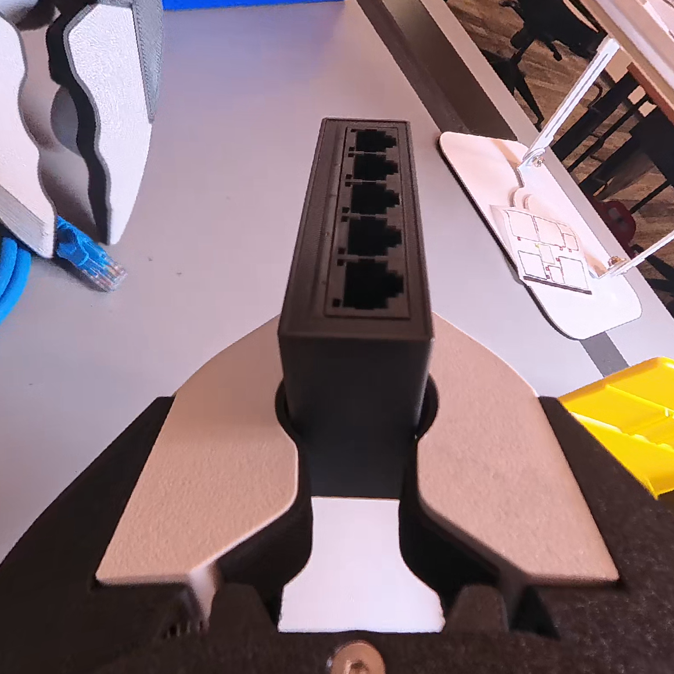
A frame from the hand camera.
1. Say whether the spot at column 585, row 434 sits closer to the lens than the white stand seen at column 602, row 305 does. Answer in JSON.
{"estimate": true}
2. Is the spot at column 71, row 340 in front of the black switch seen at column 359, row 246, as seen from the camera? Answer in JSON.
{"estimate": false}
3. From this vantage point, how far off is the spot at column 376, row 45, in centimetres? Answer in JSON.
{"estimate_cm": 47.1}
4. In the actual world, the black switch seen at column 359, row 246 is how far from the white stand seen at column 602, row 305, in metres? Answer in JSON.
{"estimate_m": 0.401}
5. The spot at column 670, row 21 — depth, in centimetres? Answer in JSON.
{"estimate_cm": 29.6}
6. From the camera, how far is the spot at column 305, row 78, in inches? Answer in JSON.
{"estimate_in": 14.8}
